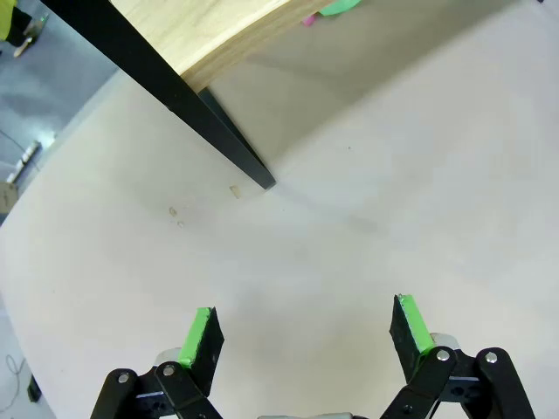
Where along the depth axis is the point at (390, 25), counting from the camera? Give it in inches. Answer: The point at (390, 25) sits about 9.9 inches away.
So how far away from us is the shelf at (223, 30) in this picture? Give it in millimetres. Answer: Roughly 97 millimetres.
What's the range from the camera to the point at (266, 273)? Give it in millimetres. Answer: About 245 millimetres.
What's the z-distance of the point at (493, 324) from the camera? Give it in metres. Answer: That's 0.206 metres.
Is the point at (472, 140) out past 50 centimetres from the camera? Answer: no
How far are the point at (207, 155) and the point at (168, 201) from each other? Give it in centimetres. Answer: About 5.3 centimetres, straight-line.
